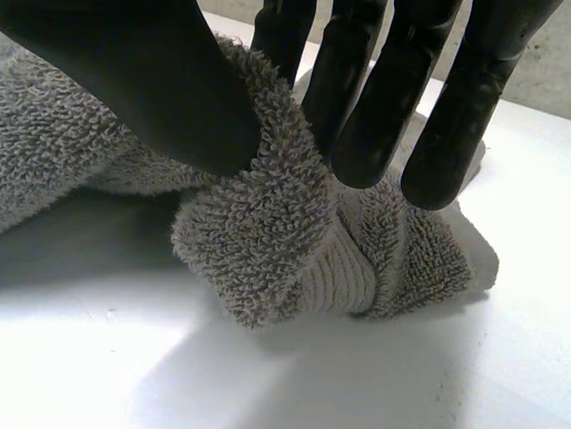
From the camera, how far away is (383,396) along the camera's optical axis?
0.514ft

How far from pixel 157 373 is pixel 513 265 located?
0.637 ft

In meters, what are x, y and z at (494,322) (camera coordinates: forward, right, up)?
(0.196, 0.094, -0.049)

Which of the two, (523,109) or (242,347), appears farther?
(523,109)

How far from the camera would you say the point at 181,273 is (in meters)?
0.197

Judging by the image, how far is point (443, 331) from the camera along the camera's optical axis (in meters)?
0.185

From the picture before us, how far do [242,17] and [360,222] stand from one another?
731 millimetres

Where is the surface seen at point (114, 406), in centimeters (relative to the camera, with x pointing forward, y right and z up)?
(14.2, -5.4, -6.1)

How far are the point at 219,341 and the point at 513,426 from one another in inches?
4.31

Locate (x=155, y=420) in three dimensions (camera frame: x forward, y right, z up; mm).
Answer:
(139, -41, -64)

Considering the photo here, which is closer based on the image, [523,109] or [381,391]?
[381,391]

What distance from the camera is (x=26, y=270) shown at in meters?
0.185

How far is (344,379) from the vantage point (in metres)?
0.160

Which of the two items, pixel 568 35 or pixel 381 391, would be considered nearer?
pixel 381 391

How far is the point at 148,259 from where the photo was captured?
202 mm

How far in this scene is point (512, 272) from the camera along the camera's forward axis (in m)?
0.235

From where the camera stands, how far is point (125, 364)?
0.154 m

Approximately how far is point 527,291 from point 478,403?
0.284 feet

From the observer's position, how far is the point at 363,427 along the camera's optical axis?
146mm

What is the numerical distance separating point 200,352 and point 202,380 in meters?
0.012

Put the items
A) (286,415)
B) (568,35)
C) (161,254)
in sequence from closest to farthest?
1. (286,415)
2. (161,254)
3. (568,35)

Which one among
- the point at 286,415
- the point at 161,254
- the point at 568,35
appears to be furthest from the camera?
the point at 568,35
